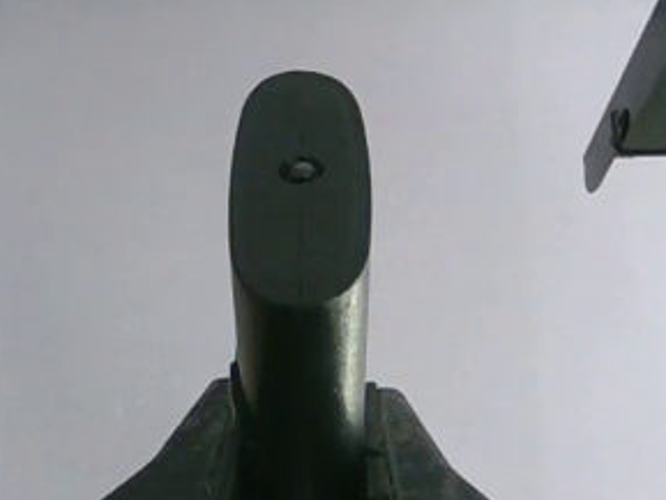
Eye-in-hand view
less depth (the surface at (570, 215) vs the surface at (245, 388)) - the surface at (245, 388)
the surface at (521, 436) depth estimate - 87.1 centimetres
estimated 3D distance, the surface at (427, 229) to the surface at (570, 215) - 13.3 centimetres
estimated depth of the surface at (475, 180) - 91.4 centimetres
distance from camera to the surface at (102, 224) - 87.7 centimetres
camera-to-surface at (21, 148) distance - 88.5 centimetres
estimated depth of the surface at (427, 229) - 90.1 centimetres
